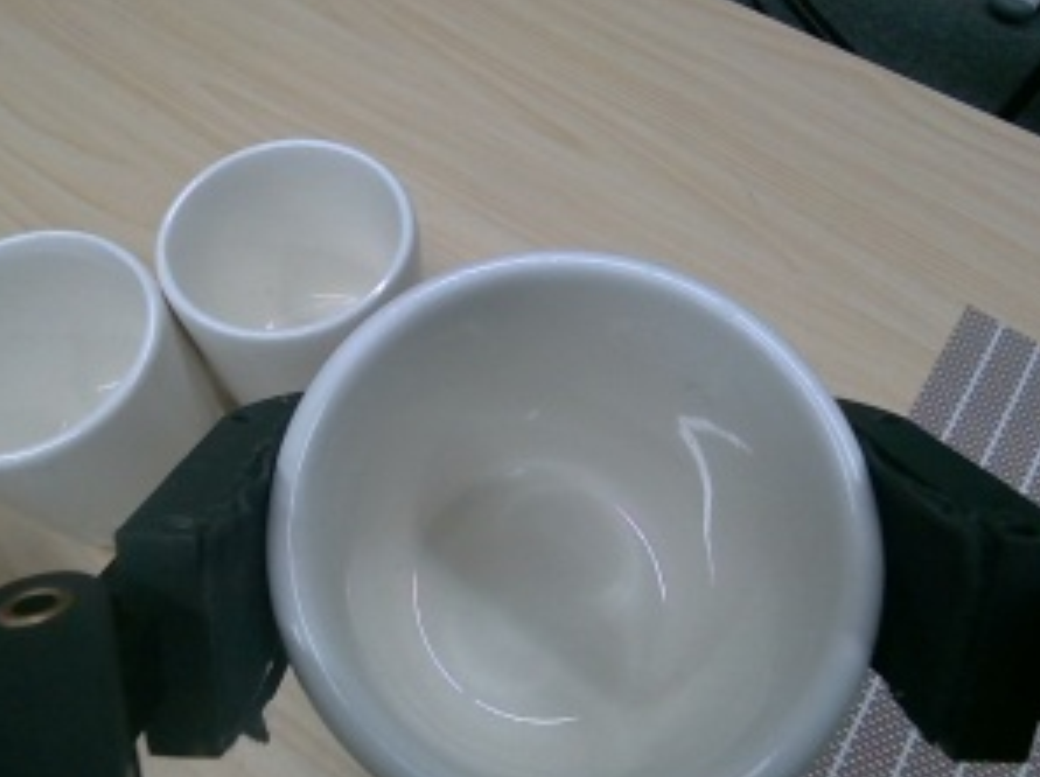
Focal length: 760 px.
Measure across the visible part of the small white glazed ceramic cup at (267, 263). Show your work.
Physical size ≈ 6.3 cm
Edge pixels: (192, 337), (373, 162)
Apparent size = √((373 - 192)² + (337 - 162)²) = 252 px
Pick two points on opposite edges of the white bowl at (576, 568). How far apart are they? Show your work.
Physical size ≈ 6.3 cm
Edge pixels: (271, 530), (877, 530)
Apparent size = 877 - 271 = 606 px
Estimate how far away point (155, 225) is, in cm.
27.1
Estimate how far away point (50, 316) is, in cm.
19.9
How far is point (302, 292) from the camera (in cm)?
23.4
